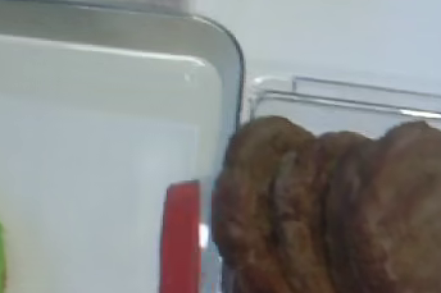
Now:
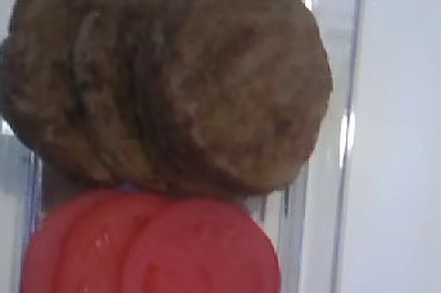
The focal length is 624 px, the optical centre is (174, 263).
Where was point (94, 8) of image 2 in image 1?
[290, 148]
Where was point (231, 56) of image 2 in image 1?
[418, 200]
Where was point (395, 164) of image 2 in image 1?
out of view
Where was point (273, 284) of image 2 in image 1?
out of view
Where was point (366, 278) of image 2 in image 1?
out of view
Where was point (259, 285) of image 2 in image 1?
out of view
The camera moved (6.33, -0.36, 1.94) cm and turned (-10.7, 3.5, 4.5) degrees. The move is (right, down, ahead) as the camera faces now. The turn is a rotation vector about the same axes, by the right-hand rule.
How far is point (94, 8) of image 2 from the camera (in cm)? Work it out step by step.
Match in image 1: (290, 148)
Lens distortion: small
Corrected for the turn = (290, 148) rotated by (10.7, -3.5, -4.5) degrees = (242, 16)
Shift in x = 242 - 94 = 148 px
Pixels from centre = 242 - 174 = 68 px
Depth = (focal length * move right - pixels from centre * move ahead) / shift = (624 * 6.33 - 68 * 1.94) / 148 = (3949.92 - 131.92) / 148 = 3818 / 148 = 25.8 cm
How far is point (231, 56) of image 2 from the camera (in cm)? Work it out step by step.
Match in image 1: (418, 200)
Lens distortion: small
Corrected for the turn = (418, 200) rotated by (10.7, -3.5, -4.5) degrees = (373, 63)
Shift in x = 373 - 231 = 142 px
Pixels from centre = 373 - 174 = 199 px
Depth = (focal length * move right - pixels from centre * move ahead) / shift = (624 * 6.33 - 199 * 1.94) / 142 = (3949.92 - 386.06) / 142 = 3563.86 / 142 = 25.1 cm
